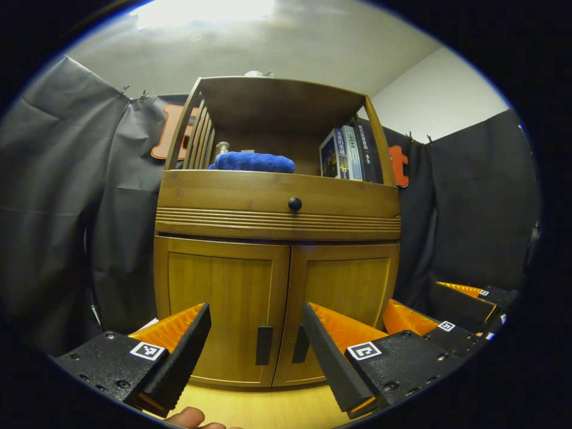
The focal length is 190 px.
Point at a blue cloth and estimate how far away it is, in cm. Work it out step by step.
Position in the image: (252, 161)
Edge pixels: (215, 160), (294, 163)
Apparent size = sqrt((294 - 215)^2 + (163 - 160)^2) = 79 px
Actual size ≈ 17.6 cm
Depth = focal length * actual size / apparent size = 190 * 17.6 / 79 = 42.3 cm
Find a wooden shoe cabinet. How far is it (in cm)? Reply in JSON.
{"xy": [276, 208], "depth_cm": 34.6}
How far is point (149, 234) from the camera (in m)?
0.656
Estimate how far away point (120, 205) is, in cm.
59.4
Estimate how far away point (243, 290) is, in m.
0.334
